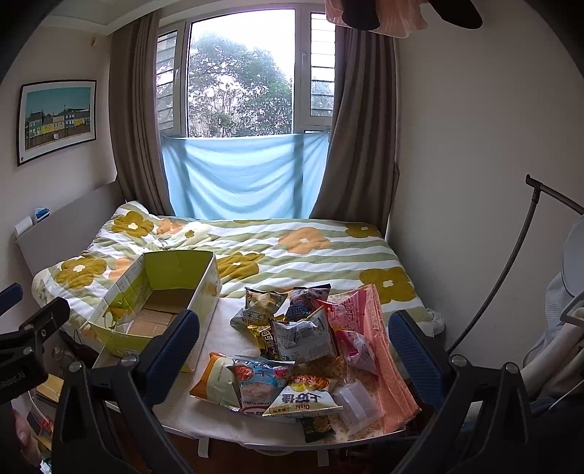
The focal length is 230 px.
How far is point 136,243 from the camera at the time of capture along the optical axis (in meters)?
1.039

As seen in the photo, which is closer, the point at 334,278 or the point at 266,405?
the point at 266,405

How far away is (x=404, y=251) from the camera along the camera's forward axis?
4.049 feet

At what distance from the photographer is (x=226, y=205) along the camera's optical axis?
5.312 ft

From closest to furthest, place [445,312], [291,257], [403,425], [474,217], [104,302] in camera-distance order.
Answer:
[403,425] < [104,302] < [474,217] < [445,312] < [291,257]

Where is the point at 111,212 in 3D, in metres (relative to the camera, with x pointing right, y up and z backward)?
(-1.256, 0.250, -1.180)

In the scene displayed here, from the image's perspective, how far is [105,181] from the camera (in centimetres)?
115.1

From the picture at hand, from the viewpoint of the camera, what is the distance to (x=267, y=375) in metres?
0.313

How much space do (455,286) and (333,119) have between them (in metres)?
1.212

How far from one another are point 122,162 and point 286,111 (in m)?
1.291

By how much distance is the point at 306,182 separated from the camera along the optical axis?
1.593 meters

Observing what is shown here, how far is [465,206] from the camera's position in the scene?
67.1 cm

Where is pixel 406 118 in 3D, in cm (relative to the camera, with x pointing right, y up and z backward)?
(69.5, 78.2, -105.8)

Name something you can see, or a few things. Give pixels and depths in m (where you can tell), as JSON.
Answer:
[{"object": "empty yellow-green cardboard box", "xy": [157, 310], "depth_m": 0.508}, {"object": "clear plastic tub", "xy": [356, 405]}, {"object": "black stand pole", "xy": [510, 265]}, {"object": "small white table", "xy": [219, 335], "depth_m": 0.459}, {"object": "blue-and-white packet", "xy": [261, 383], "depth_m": 0.306}, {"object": "yellow Oishi packet", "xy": [303, 399], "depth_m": 0.272}]

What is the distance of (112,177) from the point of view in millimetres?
1227

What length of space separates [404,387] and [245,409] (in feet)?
0.867

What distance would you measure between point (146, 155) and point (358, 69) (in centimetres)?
155.7

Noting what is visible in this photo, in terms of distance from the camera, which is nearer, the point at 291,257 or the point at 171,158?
the point at 291,257
